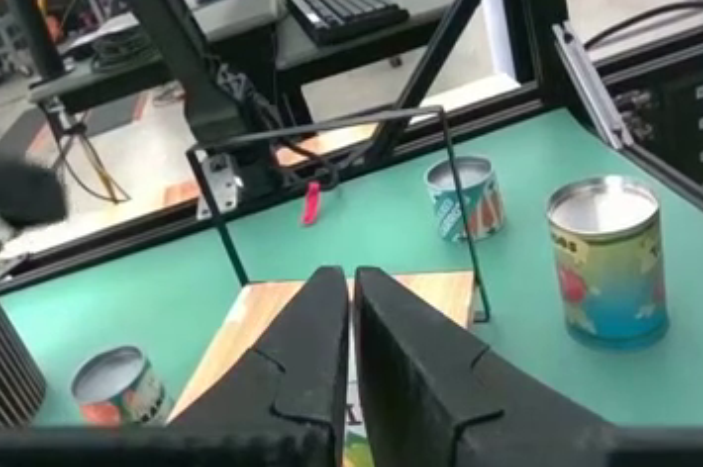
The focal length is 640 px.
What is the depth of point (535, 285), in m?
0.508
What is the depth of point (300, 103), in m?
1.157
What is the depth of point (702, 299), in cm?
44.0
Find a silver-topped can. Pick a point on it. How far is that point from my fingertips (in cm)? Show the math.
Where the fingertips would meet: pixel (350, 294), depth: about 11.0 cm
Silver-topped can: pixel (476, 212), depth: about 57.6 cm
Ahead = object depth - fingertip depth = 57.6 - 11.0 = 46.6 cm
Right of the fingertips: about 15.6 cm
Down from the fingertips: about 0.8 cm
Straight-line distance = sqrt(ahead^2 + right^2 + down^2) = sqrt(46.6^2 + 15.6^2 + 0.8^2) = 49.1 cm
